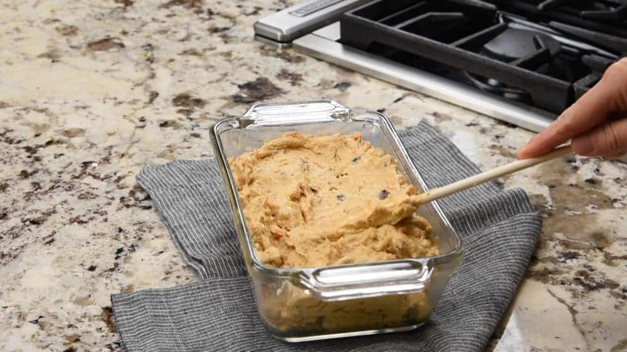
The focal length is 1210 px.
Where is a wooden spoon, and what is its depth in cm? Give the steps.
Location: (491, 175)
Opposite edges: (421, 198), (571, 148)
Size in the image = √((571 − 421)² + (198 − 148)²) = 158 px
Actual size ≈ 13.2 cm
Distance = focal length × actual size ÷ size in the image = 1210 × 13.2 ÷ 158 = 101.1 cm
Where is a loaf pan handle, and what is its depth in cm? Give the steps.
Location: (368, 280)
Opposite edges: (305, 285), (431, 274)
Size in the image = √((431 − 305)² + (285 − 274)²) = 126 px
Actual size ≈ 9.8 cm
Distance = focal length × actual size ÷ size in the image = 1210 × 9.8 ÷ 126 = 94.1 cm
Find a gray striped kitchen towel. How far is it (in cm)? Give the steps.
Location: (230, 285)
Opposite edges: (111, 298), (534, 245)
Size in the image = √((534 − 111)² + (298 − 245)²) = 426 px
Actual size ≈ 37.1 cm
Distance = focal length × actual size ÷ size in the image = 1210 × 37.1 ÷ 426 = 105.4 cm
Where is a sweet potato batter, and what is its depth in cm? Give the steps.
Location: (328, 203)
Opposite edges: (234, 178), (430, 227)
Size in the image = √((430 − 234)² + (227 − 178)²) = 202 px
Actual size ≈ 17.1 cm
Distance = focal length × actual size ÷ size in the image = 1210 × 17.1 ÷ 202 = 102.4 cm
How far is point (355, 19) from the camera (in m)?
1.416
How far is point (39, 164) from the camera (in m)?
1.228
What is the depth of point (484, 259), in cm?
106.9
